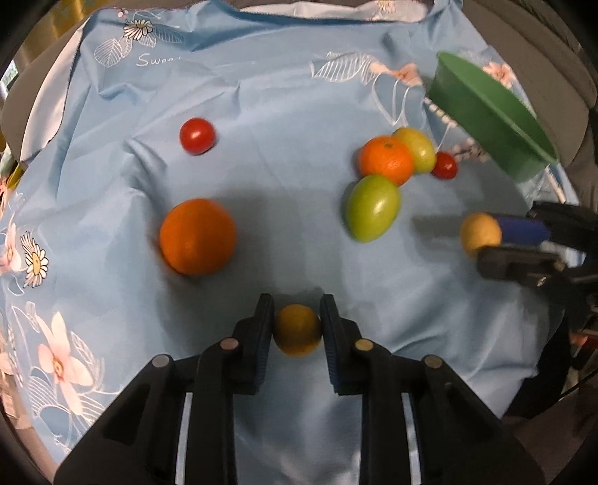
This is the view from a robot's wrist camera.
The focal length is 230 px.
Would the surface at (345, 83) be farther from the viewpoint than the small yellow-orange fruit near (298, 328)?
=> yes
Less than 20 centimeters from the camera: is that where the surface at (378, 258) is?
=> yes
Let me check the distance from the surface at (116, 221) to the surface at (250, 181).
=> 0.104 meters
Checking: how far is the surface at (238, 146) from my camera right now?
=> 0.177 meters
